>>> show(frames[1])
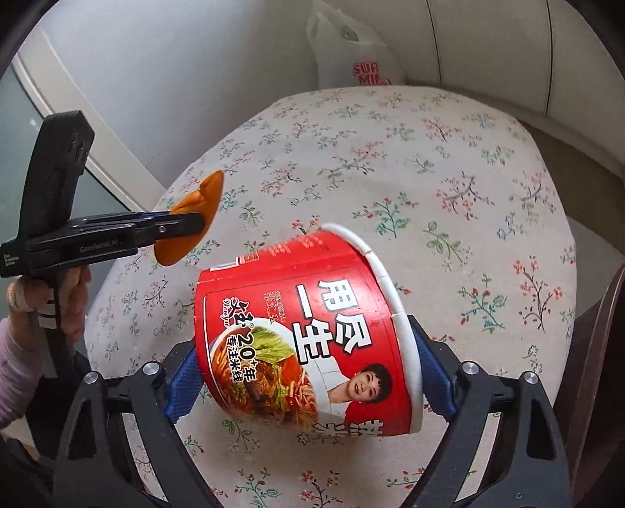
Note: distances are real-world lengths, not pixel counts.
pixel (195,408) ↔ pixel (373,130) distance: 36.0 centimeters
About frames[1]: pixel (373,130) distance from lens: 26.9 centimeters
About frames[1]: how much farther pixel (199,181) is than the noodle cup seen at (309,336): 27.5 centimeters
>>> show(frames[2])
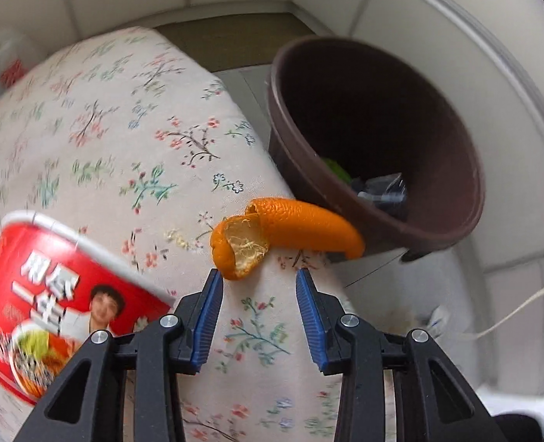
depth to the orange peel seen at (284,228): 13.5 centimeters
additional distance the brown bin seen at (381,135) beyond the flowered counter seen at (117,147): 17.3 centimeters
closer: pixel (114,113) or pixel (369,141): Pixel (114,113)
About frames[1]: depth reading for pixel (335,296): 9.1 centimeters
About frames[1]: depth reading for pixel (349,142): 27.0 centimeters
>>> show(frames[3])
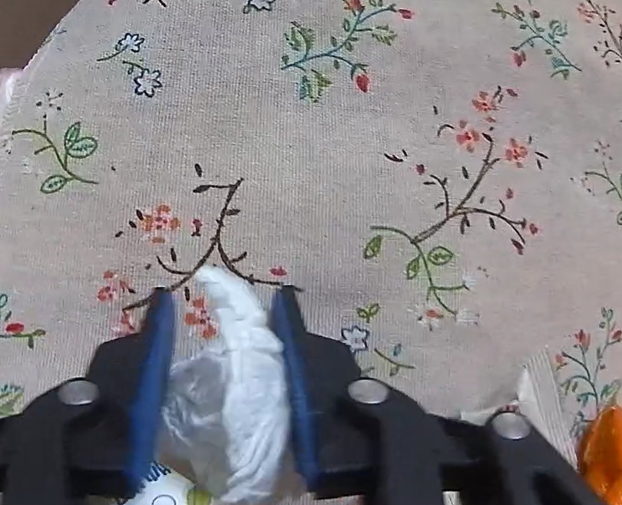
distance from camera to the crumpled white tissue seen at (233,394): 9.4 centimeters
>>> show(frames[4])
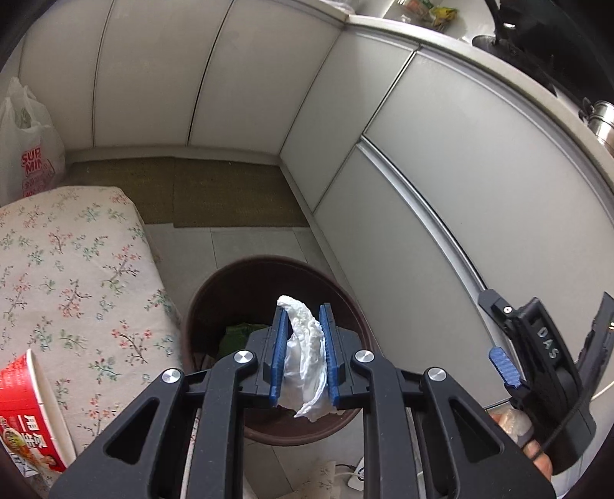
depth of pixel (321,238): 81.4 centimeters
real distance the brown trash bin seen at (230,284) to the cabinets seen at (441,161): 44.9 centimeters
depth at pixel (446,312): 39.8 centimeters
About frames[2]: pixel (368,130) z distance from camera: 33.8 centimeters
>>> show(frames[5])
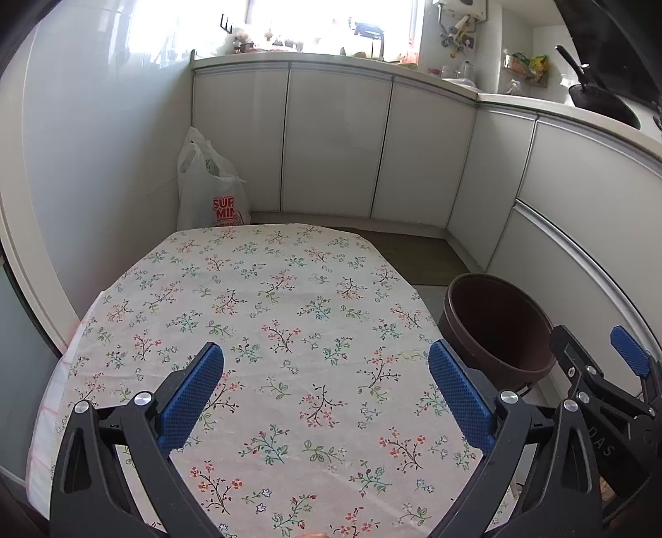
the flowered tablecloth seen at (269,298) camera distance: 39.1 centimeters
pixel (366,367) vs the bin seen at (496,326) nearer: Pixel (366,367)
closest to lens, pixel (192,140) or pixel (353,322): Pixel (353,322)
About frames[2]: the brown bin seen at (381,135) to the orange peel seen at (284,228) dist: 29.0 centimeters
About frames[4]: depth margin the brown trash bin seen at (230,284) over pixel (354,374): 24.7 centimeters
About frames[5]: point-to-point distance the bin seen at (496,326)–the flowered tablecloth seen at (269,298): 49.4 centimeters
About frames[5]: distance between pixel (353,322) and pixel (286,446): 20.3 centimeters
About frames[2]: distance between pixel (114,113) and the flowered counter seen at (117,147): 4.4 centimeters
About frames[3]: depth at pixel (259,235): 13.1 centimeters
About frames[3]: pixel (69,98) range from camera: 12.5 centimeters
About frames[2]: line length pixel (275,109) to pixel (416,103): 22.9 centimeters
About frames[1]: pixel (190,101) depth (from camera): 45.6 centimeters
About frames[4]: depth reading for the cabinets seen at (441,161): 39.0 centimeters
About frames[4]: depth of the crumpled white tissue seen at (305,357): 8.7 centimeters
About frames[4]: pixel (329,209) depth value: 70.8 centimeters
